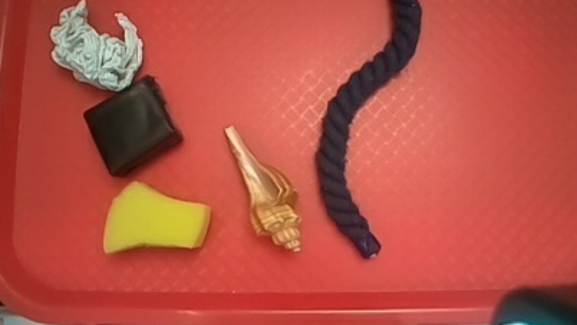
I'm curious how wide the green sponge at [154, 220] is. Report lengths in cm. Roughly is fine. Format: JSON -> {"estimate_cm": 3}
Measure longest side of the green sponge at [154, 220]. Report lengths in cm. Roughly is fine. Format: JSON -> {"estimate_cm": 6}
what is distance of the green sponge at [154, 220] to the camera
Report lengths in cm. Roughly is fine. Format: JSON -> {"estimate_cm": 26}
